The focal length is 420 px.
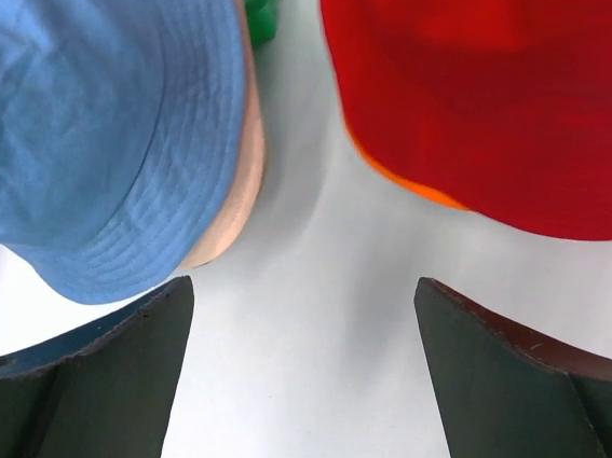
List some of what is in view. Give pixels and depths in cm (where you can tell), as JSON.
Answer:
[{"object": "red hat", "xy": [497, 84]}, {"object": "rim edge shows", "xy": [245, 182], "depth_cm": 25.1}, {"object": "blue hat", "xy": [87, 118], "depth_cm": 17.2}]

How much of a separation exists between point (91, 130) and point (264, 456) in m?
0.27

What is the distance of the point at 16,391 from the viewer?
0.197 feet

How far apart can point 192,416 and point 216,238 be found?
179mm

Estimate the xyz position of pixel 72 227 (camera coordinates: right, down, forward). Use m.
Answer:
(-0.110, -0.001, 0.199)

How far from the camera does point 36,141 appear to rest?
16.1 cm

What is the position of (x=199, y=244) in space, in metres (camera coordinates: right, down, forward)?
(-0.064, 0.008, 0.253)

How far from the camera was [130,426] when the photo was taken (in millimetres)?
97

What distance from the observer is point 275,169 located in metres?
0.37

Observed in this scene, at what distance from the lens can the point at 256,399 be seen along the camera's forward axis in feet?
1.10

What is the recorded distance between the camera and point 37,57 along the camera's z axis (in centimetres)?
15.4

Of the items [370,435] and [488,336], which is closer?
[488,336]

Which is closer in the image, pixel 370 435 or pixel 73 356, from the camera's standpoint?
pixel 73 356

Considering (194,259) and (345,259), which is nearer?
(194,259)

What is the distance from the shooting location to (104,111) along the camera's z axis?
0.578ft

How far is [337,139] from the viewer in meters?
0.36

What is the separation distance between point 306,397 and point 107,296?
6.42 inches

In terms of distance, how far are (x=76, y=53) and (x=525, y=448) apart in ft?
0.62
